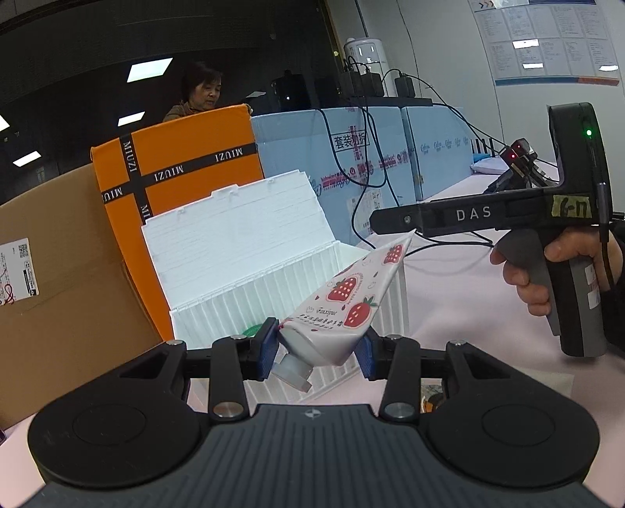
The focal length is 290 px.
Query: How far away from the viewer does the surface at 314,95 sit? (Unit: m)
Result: Its depth is about 2.891 m.
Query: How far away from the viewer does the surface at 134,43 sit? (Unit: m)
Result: Its depth is about 2.013 m.
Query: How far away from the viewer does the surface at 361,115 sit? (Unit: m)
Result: Its depth is about 0.571 m.
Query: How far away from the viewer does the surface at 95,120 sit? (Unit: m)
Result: Its depth is about 2.326 m.
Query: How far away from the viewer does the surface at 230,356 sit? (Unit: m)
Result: Its depth is about 0.088 m.
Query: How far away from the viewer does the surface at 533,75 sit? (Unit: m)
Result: Its depth is about 1.442 m.
